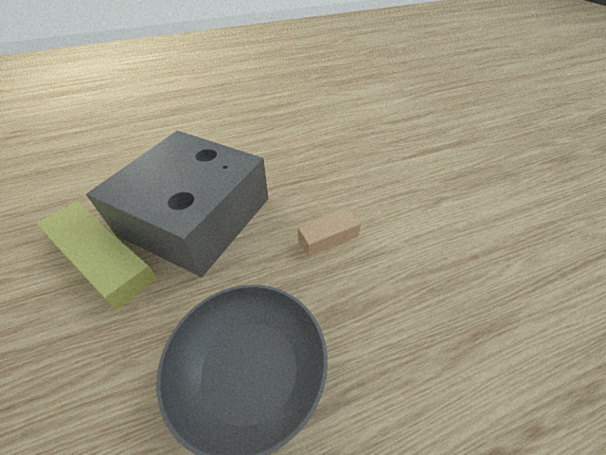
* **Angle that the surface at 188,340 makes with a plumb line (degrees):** 37 deg
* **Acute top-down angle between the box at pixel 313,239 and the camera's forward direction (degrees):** 64 deg
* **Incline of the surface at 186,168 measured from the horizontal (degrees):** 0 deg
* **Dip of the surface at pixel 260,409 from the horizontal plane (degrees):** 0 deg
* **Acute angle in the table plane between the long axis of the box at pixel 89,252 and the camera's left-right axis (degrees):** 38 deg
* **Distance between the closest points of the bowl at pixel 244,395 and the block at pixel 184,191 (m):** 0.044 m
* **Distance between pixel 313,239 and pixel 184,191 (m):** 0.136 m
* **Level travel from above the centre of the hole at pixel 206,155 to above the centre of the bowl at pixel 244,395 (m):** 0.217 m
